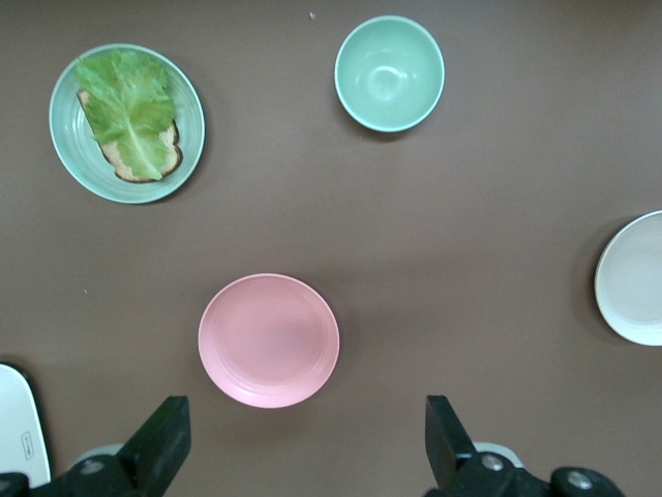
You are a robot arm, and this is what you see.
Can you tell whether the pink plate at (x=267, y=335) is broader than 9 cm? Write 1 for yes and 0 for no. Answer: 1
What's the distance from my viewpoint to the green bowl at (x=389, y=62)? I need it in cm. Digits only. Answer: 52.4
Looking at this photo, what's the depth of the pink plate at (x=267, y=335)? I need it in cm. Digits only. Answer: 58.9
